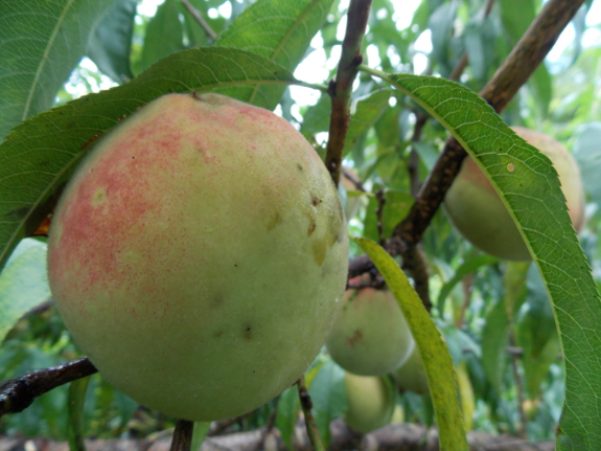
What distance is the spot at pixel [45, 120] from the camera at? 21.8 centimeters
What distance is the green leaf near [495, 344] from the camera at? 45.4 centimeters
What distance is the narrow elongated leaf near [327, 398] from the camera at? 45.6 centimeters
What distance is the blurred leaf near [537, 335] from the camera at? 39.8 centimeters
What distance is the spot at pixel [500, 84] from the camera at? 31.2 centimeters
What distance is the spot at pixel [189, 315] from the camera at? 20.4 centimeters
Need depth of the spot at pixel [340, 115] from the camera. 25.0 centimeters
